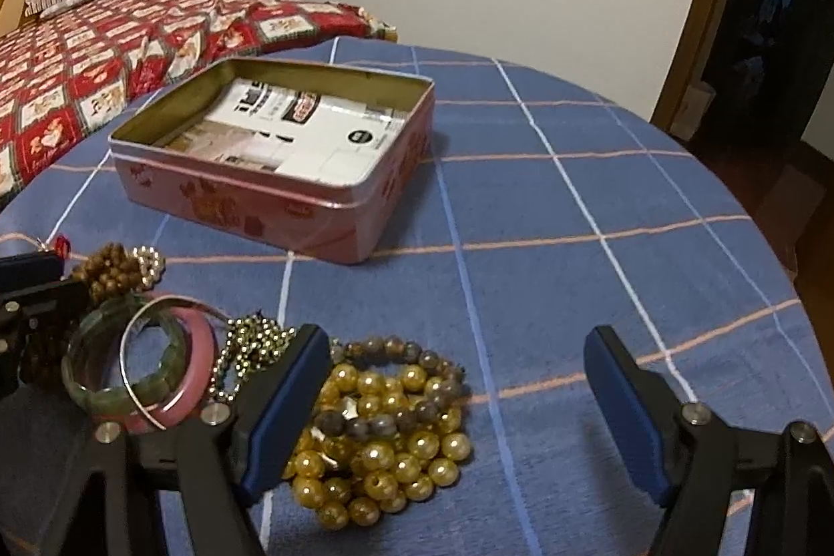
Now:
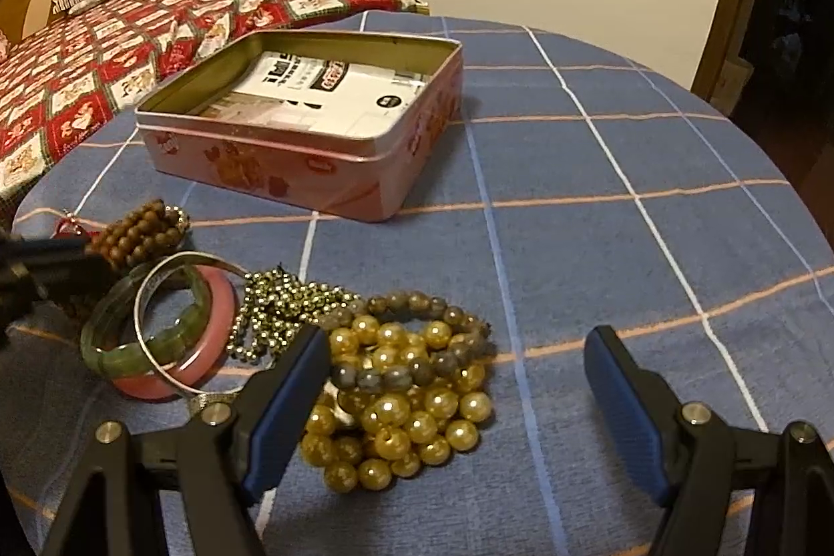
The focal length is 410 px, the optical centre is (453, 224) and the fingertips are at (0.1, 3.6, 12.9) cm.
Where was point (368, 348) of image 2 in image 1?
[349, 395]
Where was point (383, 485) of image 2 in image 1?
[372, 521]
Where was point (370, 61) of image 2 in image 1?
[342, 94]
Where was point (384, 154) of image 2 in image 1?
[361, 201]
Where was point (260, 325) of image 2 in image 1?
[244, 372]
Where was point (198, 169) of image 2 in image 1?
[172, 202]
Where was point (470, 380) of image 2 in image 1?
[449, 422]
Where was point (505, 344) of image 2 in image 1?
[479, 386]
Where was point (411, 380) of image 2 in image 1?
[396, 429]
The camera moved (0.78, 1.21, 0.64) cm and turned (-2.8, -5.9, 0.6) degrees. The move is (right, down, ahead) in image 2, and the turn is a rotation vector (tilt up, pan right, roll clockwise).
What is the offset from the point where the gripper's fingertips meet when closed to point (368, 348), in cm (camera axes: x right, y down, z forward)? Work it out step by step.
Match in image 1: (349, 395)
Lens distortion: too large to triangulate
Estimated depth ≈ 13.9 cm
Right of the camera ≈ -3.0 cm
Down from the camera ≈ 4.4 cm
From the fingertips = (right, down, depth) - fingertips = (-3.0, 4.4, 13.9) - (0.1, 3.6, 12.9) = (-3.1, 0.8, 1.0) cm
Between the fingers? maybe
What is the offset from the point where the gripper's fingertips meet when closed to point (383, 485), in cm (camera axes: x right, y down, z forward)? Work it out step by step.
Match in image 1: (372, 521)
Lens distortion: too large to triangulate
Estimated depth ≈ 11.1 cm
Right of the camera ≈ -2.3 cm
Down from the camera ≈ 8.4 cm
From the fingertips = (right, down, depth) - fingertips = (-2.3, 8.4, 11.1) - (0.1, 3.6, 12.9) = (-2.4, 4.8, -1.8) cm
Between the fingers? no
